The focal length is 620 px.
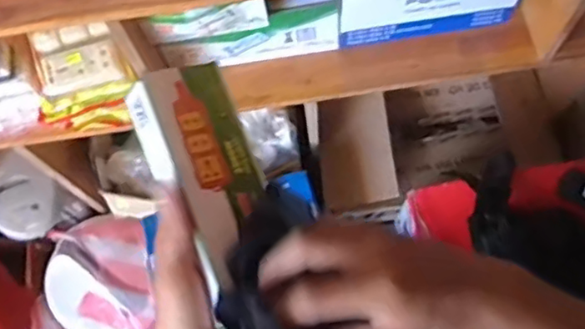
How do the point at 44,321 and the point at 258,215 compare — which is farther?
the point at 44,321

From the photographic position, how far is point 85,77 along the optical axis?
0.823 metres

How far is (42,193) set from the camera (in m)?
1.198

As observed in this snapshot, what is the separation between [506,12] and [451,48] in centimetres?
10.4

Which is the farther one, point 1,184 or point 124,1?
point 1,184

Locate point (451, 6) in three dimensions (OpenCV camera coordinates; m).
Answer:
(0.240, -0.239, 0.910)

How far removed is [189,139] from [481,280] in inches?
8.24

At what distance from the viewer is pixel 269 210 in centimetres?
40.5

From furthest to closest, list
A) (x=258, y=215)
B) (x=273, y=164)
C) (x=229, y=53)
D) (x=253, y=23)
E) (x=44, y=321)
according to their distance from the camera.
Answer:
(x=44, y=321) > (x=273, y=164) > (x=229, y=53) > (x=253, y=23) > (x=258, y=215)

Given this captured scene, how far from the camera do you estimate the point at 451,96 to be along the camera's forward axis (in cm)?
128.7

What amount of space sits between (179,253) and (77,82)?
513mm

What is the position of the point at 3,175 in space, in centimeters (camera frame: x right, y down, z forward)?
(-55.8, 2.0, 120.9)

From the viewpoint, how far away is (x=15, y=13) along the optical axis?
2.313ft

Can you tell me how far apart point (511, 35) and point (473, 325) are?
0.745 metres

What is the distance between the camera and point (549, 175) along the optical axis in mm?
968

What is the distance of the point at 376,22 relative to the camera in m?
0.933

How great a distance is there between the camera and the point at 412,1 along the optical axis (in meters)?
0.895

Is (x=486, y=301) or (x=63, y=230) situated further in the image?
(x=63, y=230)

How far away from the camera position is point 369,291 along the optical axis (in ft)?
1.156

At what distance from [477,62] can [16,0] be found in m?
0.666

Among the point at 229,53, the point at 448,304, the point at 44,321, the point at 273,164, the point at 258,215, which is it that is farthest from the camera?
the point at 44,321

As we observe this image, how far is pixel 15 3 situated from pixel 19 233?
0.643 metres

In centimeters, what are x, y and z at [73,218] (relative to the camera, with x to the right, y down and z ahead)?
(-46.6, 11.3, 133.6)
